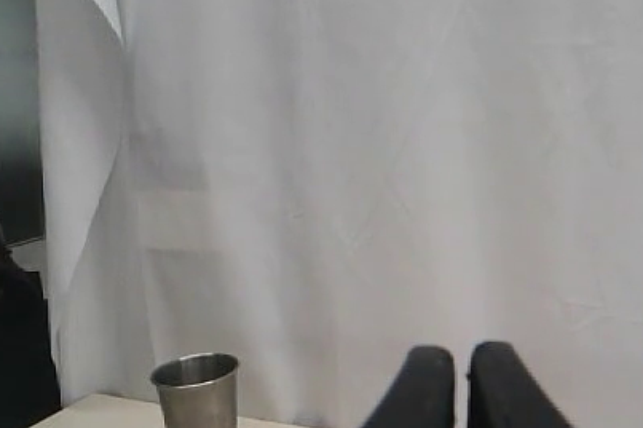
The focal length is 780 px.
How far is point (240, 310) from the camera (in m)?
0.985
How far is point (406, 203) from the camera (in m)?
0.867
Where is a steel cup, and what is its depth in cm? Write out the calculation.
Location: (198, 419)
Opposite edges: (165, 423), (236, 423)
Apparent size = 236 - 165 = 71 px
Actual size: about 7.3 cm
Distance from the camera = focal length * actual size / apparent size = 780 * 7.3 / 71 = 80.2 cm
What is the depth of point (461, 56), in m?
0.807
